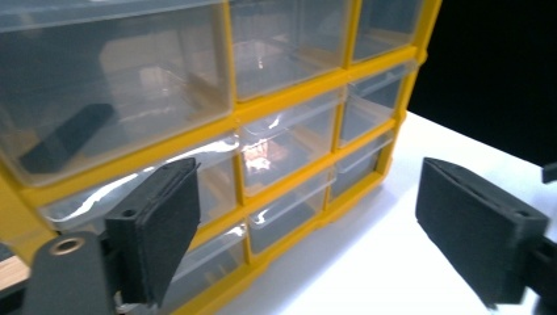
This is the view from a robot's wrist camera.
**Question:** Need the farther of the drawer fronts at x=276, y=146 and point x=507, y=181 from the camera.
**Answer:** Point x=507, y=181

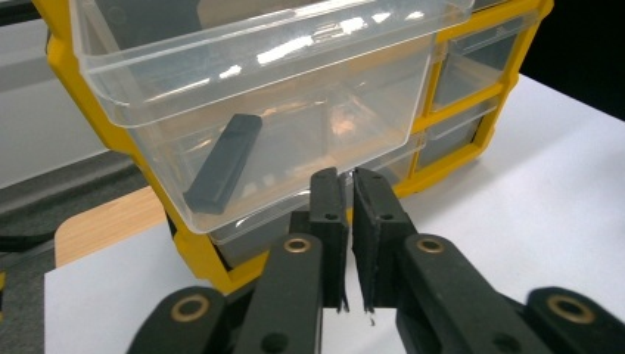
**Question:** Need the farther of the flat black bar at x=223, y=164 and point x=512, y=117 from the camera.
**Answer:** Point x=512, y=117

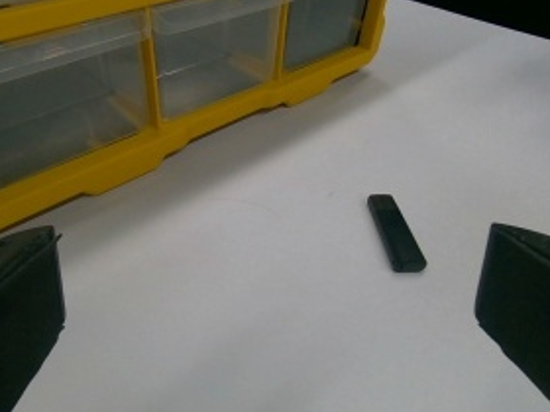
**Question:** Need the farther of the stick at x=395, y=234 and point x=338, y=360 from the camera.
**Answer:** The stick at x=395, y=234

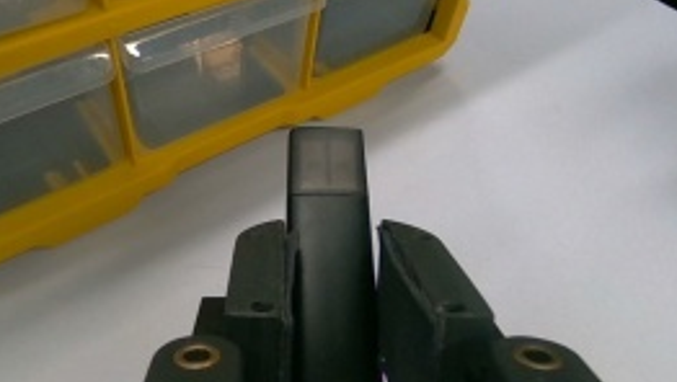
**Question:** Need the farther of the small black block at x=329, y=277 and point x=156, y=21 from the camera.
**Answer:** Point x=156, y=21

